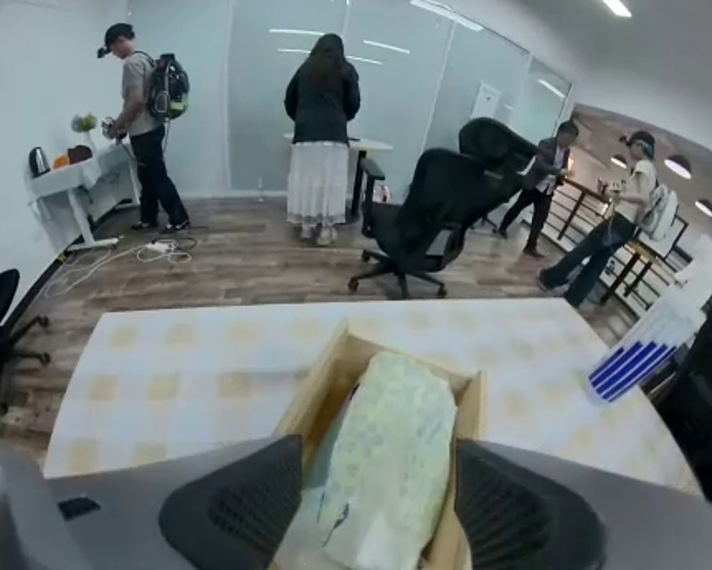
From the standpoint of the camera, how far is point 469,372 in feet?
0.852

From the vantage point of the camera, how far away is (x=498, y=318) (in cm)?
35.2

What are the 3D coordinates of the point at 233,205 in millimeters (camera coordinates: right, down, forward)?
(-1326, -880, 2600)

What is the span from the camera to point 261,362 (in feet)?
0.781

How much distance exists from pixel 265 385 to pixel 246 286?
1.513m

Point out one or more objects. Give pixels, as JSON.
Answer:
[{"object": "pack", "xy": [389, 460]}]

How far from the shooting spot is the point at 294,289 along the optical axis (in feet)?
5.313

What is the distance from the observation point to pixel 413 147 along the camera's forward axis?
2.877 metres

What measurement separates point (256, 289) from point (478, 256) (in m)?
2.057

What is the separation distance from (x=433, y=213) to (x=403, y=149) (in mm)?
2240

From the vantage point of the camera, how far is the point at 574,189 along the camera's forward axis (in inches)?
115.86

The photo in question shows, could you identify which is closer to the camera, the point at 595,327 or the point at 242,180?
the point at 595,327

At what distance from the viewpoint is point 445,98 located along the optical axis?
8.266 feet

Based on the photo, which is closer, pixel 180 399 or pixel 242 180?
pixel 180 399

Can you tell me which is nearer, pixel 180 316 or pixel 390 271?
pixel 180 316

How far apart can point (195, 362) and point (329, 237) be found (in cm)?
193.3

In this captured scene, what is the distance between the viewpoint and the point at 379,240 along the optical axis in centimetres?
135.9

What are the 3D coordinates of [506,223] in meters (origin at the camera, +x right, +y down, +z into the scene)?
(1.992, -0.875, 3.016)
